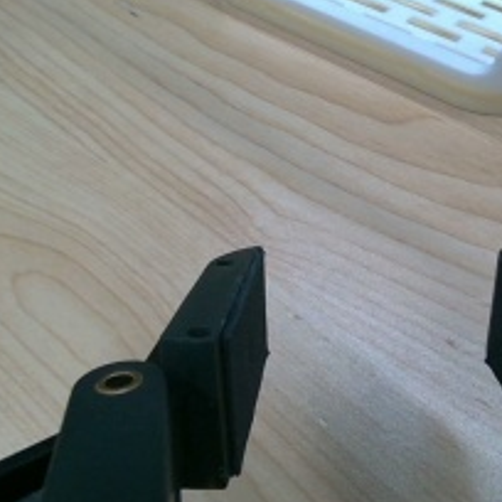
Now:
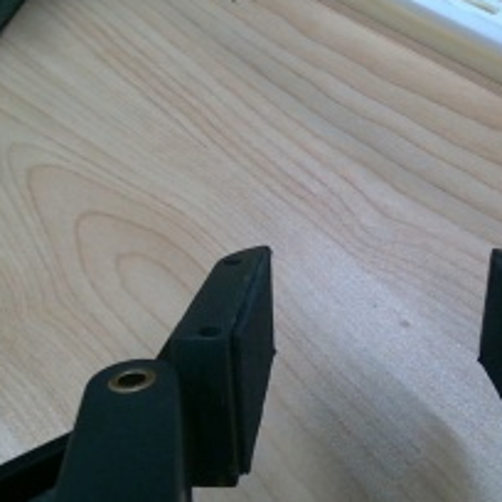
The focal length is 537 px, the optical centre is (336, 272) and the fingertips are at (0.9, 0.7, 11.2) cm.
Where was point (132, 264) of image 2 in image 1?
[29, 283]
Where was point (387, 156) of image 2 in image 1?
[283, 157]
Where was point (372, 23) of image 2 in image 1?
[271, 28]
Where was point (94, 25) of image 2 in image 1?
out of view
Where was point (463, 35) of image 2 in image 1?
[355, 35]
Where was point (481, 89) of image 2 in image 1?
[374, 86]
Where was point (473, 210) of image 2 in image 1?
[365, 203]
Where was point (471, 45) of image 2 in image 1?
[362, 44]
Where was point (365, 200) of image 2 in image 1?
[261, 202]
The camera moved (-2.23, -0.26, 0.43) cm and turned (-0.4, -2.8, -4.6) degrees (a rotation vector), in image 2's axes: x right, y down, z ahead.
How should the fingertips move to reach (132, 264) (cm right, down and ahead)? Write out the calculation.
In image 1: (29, 283)
Lens distortion: small
Corrected for the turn = (29, 283) rotated by (0.4, 2.8, 4.6) degrees = (63, 256)
Parallax in x = 63 - 132 = -69 px
Pixels from centre = 63 - 336 = -273 px
Depth = (focal length * move right - pixels from centre * move ahead) / parallax = (537 * (-2.23) - (-273) * 0.43) / (-69) = (-1197.51 - (-117.39)) / (-69) = -1080.12 / (-69) = 15.7 cm
Right of the camera = (x - centre x) * depth / focal length = (132 - 336) * 15.7 / 537 = -6.0 cm
Down from the camera = (y - centre y) * depth / focal length = (264 - 272) * 15.7 / 537 = -0.2 cm
Offset = (right, down, depth) - fingertips = (-6.0, -0.2, 15.7) - (0.9, 0.7, 11.2) = (-6.9, -0.9, 4.5) cm
Is that point where the fingertips would close? no
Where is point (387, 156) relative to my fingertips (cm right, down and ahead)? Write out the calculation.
In image 1: (283, 157)
Lens distortion: small
Corrected for the turn = (283, 157) rotated by (0.4, 2.8, 4.6) degrees = (319, 151)
Parallax in x = 319 - 387 = -68 px
Pixels from centre = 319 - 336 = -17 px
Depth = (focal length * move right - pixels from centre * move ahead) / parallax = (537 * (-2.23) - (-17) * 0.43) / (-68) = (-1197.51 - (-7.31)) / (-68) = -1190.2 / (-68) = 17.5 cm
Right of the camera = (x - centre x) * depth / focal length = (387 - 336) * 17.5 / 537 = 1.7 cm
Down from the camera = (y - centre y) * depth / focal length = (156 - 272) * 17.5 / 537 = -3.8 cm
Offset = (right, down, depth) - fingertips = (1.7, -3.8, 17.5) - (0.9, 0.7, 11.2) = (0.8, -4.5, 6.3) cm
Is that point where the fingertips would close? no
